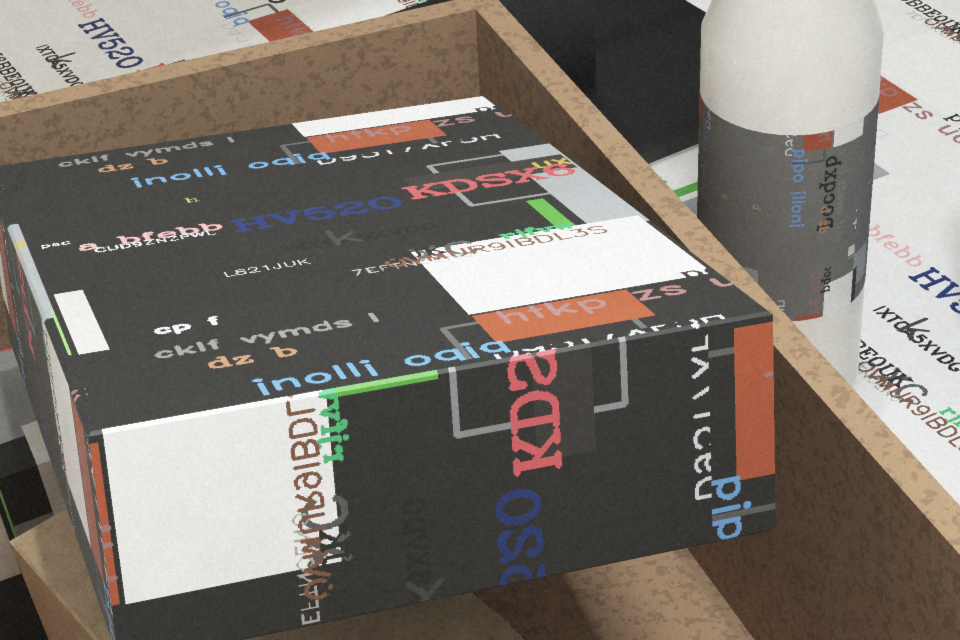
Kindly provide the distance between the box seen at [371, 369] and the spot at pixel [843, 628]. Use cm.

19.5

Determine the distance from the spot at pixel [241, 16] to the spot at pixel [117, 115]. Use cm.

30.5

At what distance from the camera does the spot at pixel [848, 307] appear? Use cm.

76.5

In terms of distance to the camera, which is greater: the spot at pixel [843, 628] or the box seen at [371, 369]?

spot at pixel [843, 628]

Is it the spot at pixel [241, 16] or the spot at pixel [579, 162] that's farther from the camera?

spot at pixel [241, 16]

